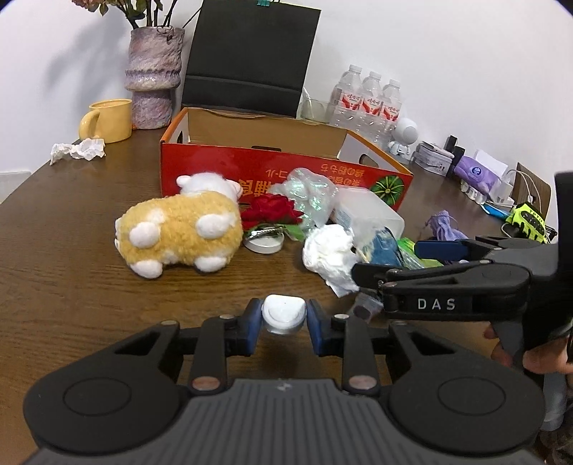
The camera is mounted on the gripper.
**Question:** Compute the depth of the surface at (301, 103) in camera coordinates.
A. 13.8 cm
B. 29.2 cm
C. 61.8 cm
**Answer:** C.

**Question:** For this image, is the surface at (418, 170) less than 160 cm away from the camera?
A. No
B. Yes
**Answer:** B.

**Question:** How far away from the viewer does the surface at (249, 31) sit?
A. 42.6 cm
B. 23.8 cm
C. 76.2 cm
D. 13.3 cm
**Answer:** A.

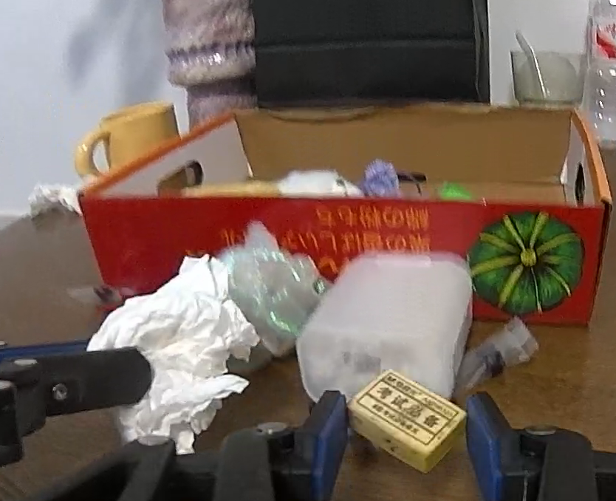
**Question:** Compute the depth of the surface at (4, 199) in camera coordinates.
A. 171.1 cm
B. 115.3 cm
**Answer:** B.

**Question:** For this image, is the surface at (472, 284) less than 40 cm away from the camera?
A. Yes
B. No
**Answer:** A.

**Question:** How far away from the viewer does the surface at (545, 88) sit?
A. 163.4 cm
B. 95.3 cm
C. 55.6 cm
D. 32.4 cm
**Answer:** C.

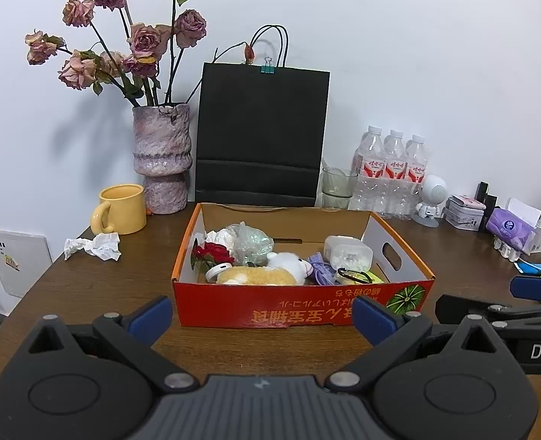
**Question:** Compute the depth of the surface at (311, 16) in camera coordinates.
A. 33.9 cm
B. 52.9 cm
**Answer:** B.

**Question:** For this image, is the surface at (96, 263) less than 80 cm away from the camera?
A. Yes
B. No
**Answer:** A.

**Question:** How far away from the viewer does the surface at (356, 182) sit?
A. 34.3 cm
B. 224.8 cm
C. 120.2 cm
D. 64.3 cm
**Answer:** D.

